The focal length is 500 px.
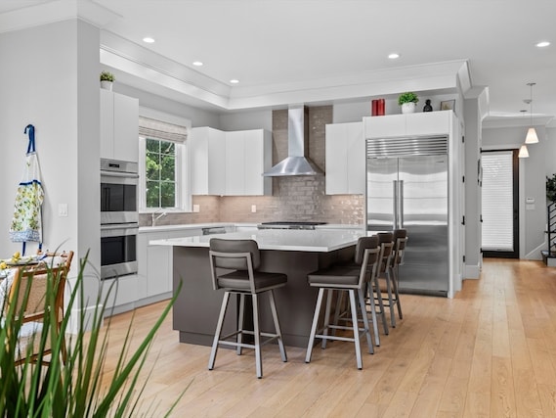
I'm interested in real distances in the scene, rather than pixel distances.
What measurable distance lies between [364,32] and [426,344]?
312 centimetres

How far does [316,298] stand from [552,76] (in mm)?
5345

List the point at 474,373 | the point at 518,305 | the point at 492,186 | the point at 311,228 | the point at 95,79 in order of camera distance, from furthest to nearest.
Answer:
1. the point at 492,186
2. the point at 311,228
3. the point at 518,305
4. the point at 95,79
5. the point at 474,373

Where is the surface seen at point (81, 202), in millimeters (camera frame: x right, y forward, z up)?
(-1734, 4454, 60)

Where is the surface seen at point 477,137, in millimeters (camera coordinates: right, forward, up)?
(3115, 7866, 1114)

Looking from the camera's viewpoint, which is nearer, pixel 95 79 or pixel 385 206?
pixel 95 79

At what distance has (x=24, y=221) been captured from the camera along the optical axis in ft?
14.6

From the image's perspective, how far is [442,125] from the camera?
245 inches

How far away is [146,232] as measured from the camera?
568 cm

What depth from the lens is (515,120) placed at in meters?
10.5

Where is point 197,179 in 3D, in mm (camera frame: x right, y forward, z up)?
(-1188, 7480, 435)

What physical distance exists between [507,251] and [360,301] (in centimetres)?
825

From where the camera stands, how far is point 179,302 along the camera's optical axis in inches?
167

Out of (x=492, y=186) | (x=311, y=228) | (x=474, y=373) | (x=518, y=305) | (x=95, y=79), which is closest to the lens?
(x=474, y=373)

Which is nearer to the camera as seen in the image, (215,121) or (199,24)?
(199,24)

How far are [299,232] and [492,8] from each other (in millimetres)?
2712

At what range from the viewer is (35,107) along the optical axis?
4.58 metres

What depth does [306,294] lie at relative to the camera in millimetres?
3954

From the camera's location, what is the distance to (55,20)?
448 centimetres

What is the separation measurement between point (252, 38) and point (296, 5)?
979mm

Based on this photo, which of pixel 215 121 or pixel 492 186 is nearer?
pixel 215 121

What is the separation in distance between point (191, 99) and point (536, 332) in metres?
5.04

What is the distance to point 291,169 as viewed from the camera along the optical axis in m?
7.15
